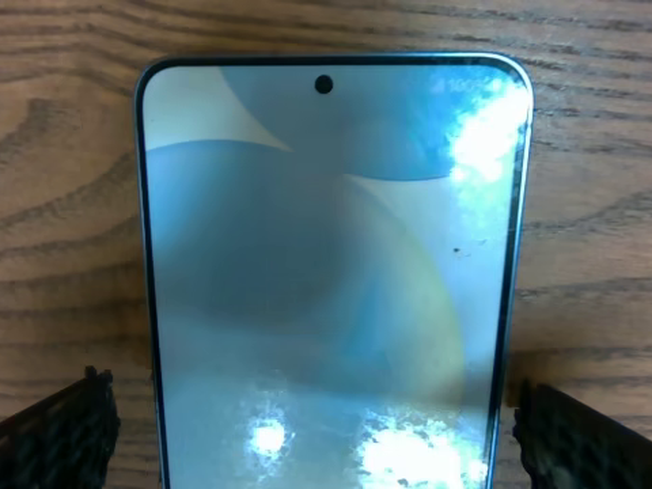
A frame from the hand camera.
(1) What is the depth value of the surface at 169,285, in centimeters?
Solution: About 9.4 cm
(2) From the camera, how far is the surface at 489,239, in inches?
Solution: About 3.5 in
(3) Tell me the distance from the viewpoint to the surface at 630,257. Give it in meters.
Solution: About 0.095 m
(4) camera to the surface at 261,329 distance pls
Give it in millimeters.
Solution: About 94 mm
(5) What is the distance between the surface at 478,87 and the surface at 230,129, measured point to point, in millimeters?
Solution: About 48 mm
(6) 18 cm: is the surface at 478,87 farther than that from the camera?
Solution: No
